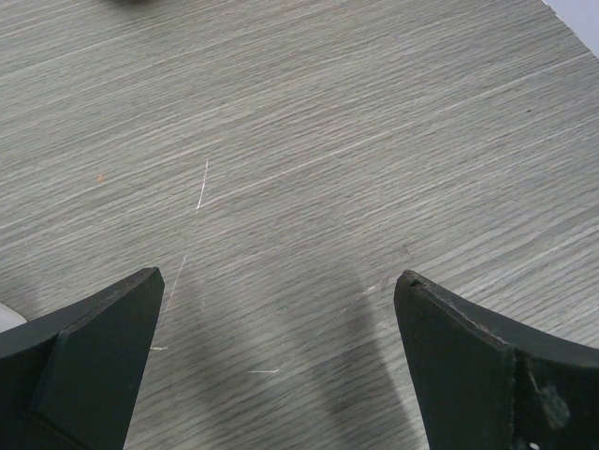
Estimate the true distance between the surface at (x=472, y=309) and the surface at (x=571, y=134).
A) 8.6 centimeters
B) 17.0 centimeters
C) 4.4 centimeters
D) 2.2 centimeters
B
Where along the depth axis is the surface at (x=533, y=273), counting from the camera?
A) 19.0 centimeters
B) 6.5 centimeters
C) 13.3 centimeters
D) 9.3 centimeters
A
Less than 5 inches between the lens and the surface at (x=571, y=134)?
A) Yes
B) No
B
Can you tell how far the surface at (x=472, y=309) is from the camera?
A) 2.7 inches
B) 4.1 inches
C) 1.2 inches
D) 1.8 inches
B
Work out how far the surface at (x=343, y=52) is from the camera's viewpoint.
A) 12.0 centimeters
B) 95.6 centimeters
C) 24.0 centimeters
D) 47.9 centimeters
C
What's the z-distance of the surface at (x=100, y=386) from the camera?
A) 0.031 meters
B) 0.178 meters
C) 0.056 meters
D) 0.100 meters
D
